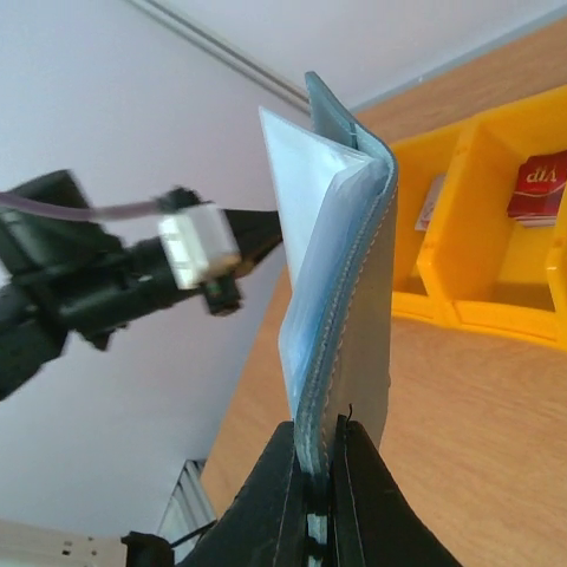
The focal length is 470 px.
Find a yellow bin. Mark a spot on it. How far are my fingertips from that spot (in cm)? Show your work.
Where the fingertips would meet: at (319, 444), depth ≈ 9.5 cm
Yellow bin: at (497, 277), depth ≈ 40.6 cm
Ahead = object depth - fingertip depth = 40.6 - 9.5 = 31.1 cm
Right of the fingertips ≈ 15.8 cm
Down from the fingertips ≈ -3.7 cm
Total distance = sqrt(ahead^2 + right^2 + down^2) = sqrt(31.1^2 + 15.8^2 + (-3.7)^2) = 35.1 cm
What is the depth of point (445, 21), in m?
0.578
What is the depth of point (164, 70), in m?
0.801
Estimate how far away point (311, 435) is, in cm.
7.6
